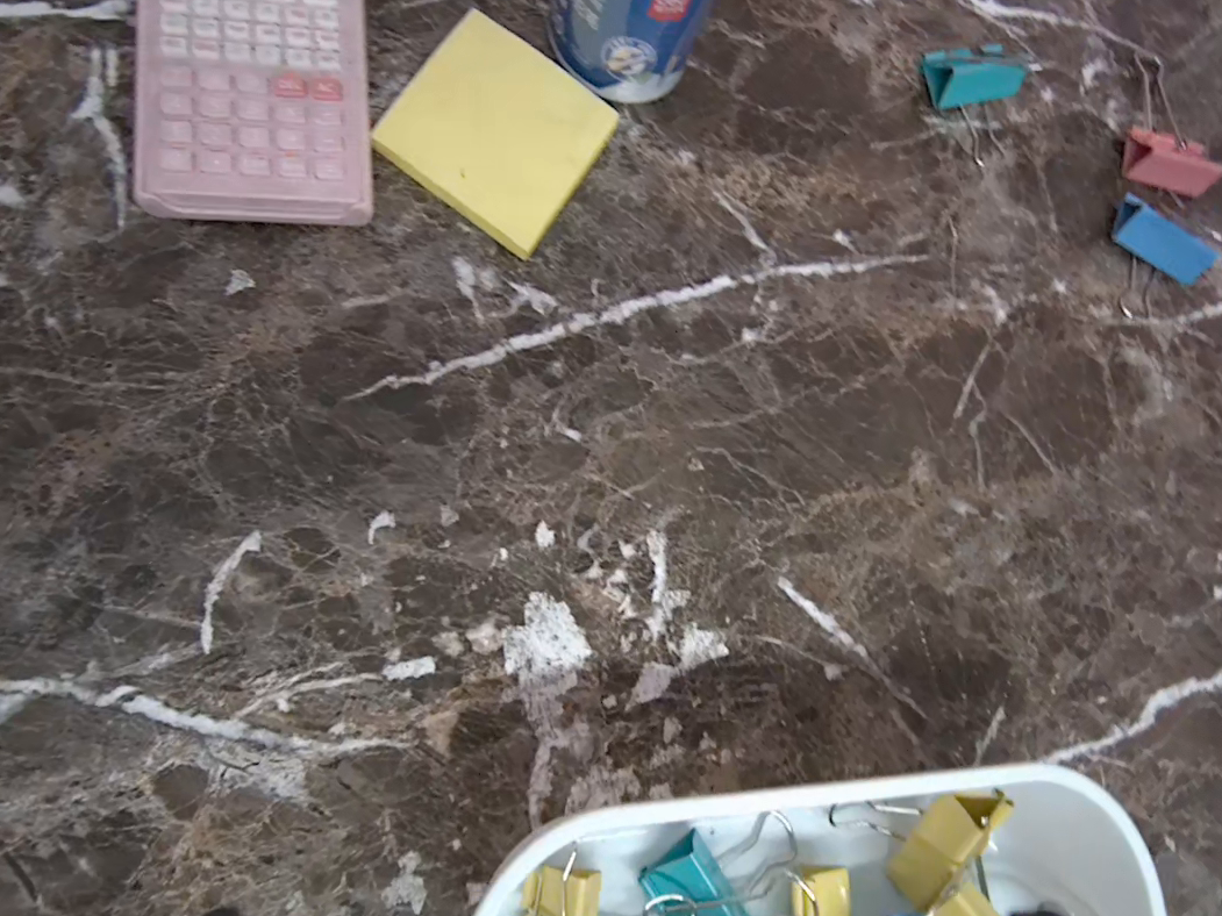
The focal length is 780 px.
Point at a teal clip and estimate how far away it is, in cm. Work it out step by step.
Location: (970, 77)
Opposite edges: (925, 82), (1027, 68)
Apparent size = √((1027 − 925)² + (82 − 68)²) = 103 px
True size ≈ 5.5 cm
Distance = focal length × true size / apparent size = 780 × 5.5 / 103 = 41.7 cm
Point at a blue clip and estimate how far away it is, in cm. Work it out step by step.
Location: (1148, 231)
Opposite edges: (1118, 214), (1203, 271)
Apparent size = √((1203 − 1118)² + (271 − 214)²) = 102 px
True size ≈ 5.6 cm
Distance = focal length × true size / apparent size = 780 × 5.6 / 102 = 42.8 cm
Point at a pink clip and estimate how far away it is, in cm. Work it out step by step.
Location: (1163, 164)
Opposite edges: (1124, 151), (1221, 177)
Apparent size = √((1221 − 1124)² + (177 − 151)²) = 100 px
True size ≈ 5.7 cm
Distance = focal length × true size / apparent size = 780 × 5.7 / 100 = 44.5 cm
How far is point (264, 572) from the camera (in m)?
0.28
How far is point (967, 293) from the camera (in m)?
0.39
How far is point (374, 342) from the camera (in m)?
0.30
